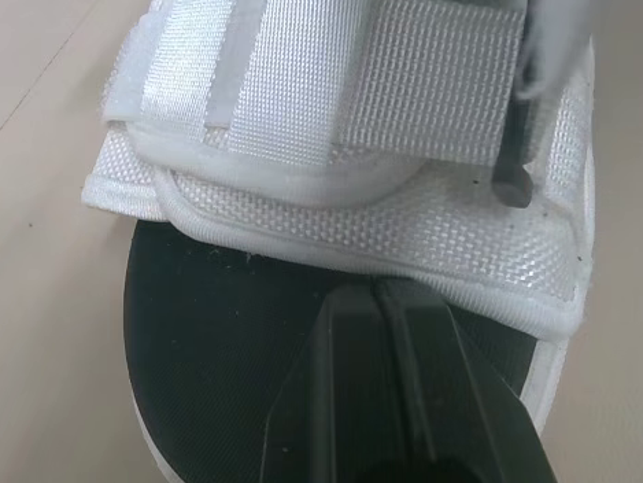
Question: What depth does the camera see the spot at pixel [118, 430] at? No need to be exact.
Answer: about 4 inches

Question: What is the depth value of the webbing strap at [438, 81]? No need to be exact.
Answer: about 3 inches

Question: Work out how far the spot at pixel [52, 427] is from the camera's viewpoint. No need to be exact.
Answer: about 4 inches

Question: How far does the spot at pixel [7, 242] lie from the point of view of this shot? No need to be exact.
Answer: about 6 inches

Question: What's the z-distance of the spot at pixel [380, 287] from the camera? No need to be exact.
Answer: about 3 inches

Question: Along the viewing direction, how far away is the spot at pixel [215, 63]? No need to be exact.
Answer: about 4 inches

